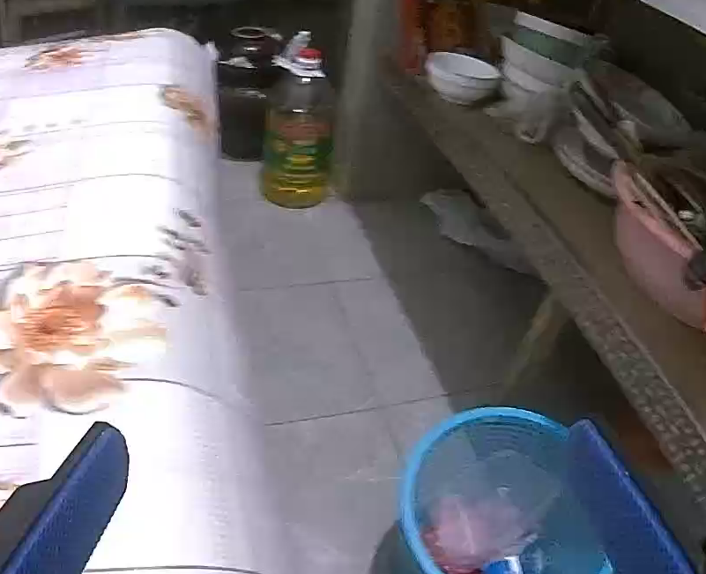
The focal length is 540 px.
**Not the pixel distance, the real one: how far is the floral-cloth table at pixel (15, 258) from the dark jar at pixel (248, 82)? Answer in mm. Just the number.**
989

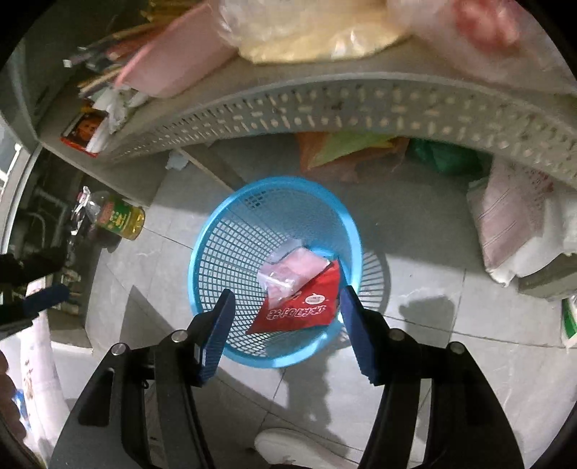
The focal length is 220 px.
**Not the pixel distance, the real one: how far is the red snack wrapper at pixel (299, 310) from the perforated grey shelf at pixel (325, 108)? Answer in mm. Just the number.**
269

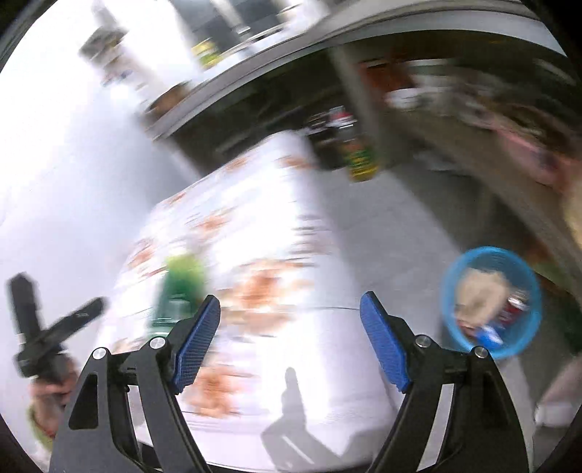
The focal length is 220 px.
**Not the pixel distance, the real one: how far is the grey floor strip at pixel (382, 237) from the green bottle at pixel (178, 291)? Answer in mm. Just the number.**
735

